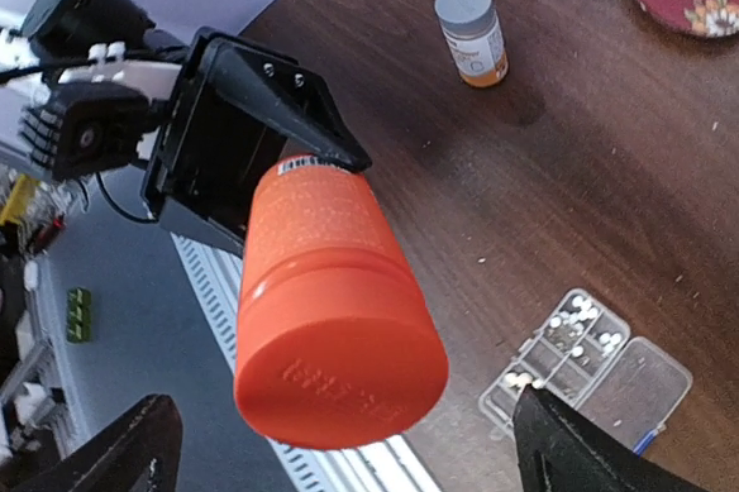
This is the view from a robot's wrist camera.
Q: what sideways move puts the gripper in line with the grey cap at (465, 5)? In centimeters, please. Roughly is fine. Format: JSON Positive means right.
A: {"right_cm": 10}
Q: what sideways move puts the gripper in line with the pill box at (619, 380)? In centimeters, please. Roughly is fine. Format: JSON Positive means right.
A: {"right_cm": 23}
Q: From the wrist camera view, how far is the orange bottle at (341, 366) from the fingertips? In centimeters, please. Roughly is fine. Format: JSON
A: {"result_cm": 2}
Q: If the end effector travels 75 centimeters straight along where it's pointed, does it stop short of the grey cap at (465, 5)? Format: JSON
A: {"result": false}
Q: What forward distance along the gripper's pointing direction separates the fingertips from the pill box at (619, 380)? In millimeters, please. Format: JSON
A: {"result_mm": 131}
